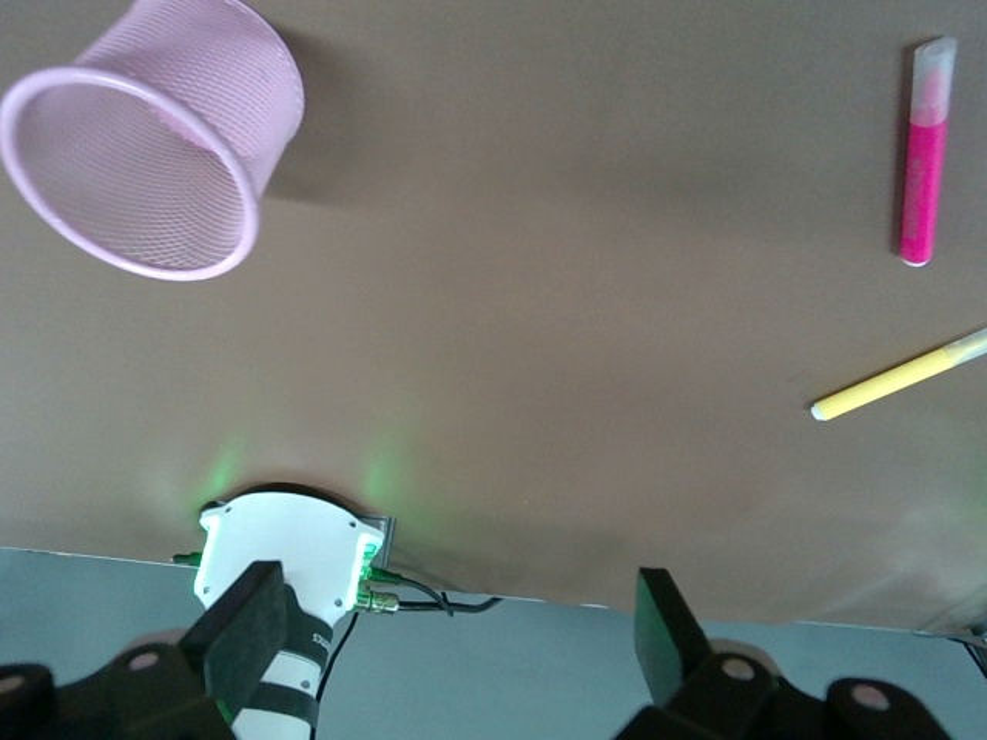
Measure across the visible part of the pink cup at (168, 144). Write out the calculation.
True size ≈ 12.7 cm
Edge pixels: (51, 225), (293, 59)
Apparent size = sqrt((293 - 51)^2 + (225 - 59)^2) = 293 px
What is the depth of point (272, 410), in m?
0.492
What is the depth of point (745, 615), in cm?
84.0
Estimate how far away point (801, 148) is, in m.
0.308
